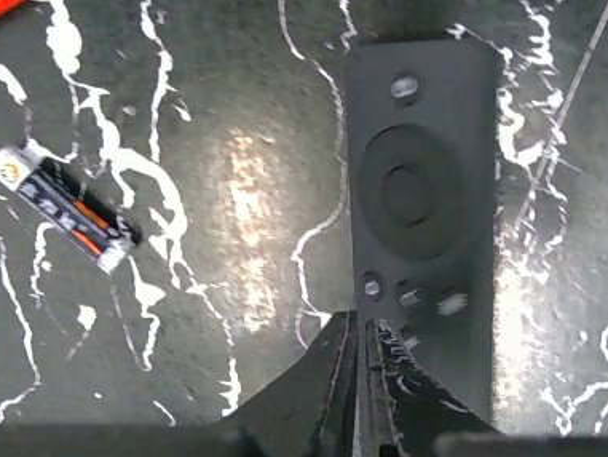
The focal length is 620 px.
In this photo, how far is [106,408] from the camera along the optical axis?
0.645 feet

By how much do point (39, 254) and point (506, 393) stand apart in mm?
141

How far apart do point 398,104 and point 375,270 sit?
44mm

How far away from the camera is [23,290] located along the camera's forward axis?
0.625 ft

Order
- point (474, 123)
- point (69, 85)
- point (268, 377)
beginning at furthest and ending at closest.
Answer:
point (69, 85), point (474, 123), point (268, 377)

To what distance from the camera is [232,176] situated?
171 millimetres

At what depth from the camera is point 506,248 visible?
16.3 cm

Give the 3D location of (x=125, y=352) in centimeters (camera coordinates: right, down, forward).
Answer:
(-5.3, 3.7, 19.0)

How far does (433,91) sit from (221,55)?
0.055 meters

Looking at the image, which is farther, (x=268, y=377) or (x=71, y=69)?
(x=71, y=69)

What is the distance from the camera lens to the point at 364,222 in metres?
0.163

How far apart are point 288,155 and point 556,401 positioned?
10.3 cm

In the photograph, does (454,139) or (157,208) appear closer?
(454,139)

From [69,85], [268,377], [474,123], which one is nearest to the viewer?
[268,377]

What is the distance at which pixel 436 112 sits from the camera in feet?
0.502

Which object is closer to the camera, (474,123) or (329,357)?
(329,357)

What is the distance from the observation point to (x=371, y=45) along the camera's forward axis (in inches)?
5.94

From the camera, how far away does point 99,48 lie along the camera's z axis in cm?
16.8

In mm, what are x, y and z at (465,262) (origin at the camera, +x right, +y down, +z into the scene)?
(42, 9, 160)

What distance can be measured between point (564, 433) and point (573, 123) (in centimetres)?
8.9

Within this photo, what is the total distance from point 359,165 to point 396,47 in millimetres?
30

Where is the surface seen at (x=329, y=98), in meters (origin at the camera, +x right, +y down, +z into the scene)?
(0.007, -0.033, 0.161)

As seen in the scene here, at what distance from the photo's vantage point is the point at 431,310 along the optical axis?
0.546ft
